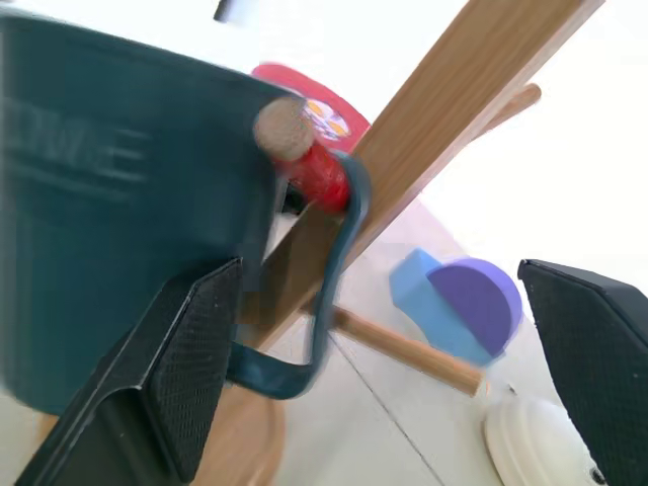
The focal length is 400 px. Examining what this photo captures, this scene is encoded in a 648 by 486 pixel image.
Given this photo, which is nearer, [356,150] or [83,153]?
[83,153]

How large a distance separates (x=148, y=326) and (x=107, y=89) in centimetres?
4.6

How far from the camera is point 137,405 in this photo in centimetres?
5.7

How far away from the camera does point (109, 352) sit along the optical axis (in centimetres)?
6.1

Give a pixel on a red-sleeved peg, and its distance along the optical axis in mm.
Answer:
(315, 167), 87 mm

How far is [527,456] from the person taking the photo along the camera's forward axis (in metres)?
0.297

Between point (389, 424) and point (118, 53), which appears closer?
point (118, 53)

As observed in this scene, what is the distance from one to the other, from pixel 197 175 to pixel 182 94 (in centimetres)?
1.6

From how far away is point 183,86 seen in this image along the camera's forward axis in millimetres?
78

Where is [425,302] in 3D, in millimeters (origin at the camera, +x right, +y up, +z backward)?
(109, -60, -406)

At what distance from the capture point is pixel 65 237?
3.36 inches

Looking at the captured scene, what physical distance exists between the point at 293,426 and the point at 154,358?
0.716ft

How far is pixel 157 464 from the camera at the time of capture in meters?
0.063

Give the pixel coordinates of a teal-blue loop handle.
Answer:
(330, 294)

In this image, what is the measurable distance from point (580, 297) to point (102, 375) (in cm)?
8.5

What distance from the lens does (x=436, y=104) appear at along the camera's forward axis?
0.103 m

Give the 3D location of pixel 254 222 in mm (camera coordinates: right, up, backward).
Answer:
(-16, 5, -101)

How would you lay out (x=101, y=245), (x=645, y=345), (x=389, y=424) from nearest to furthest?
1. (x=645, y=345)
2. (x=101, y=245)
3. (x=389, y=424)

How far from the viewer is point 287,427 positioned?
251 mm
